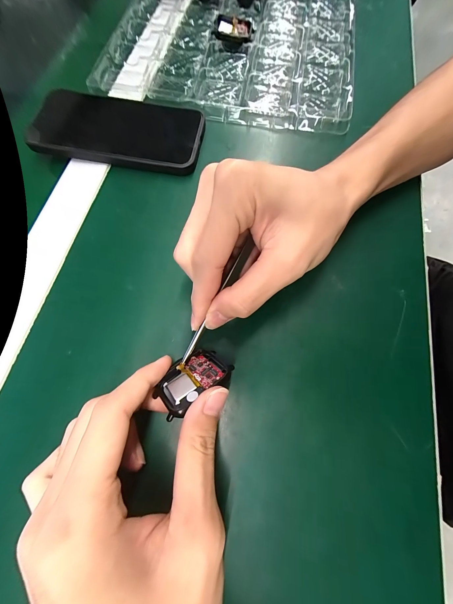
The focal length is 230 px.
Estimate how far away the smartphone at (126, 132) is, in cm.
23.1
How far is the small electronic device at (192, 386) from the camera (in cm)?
15.0
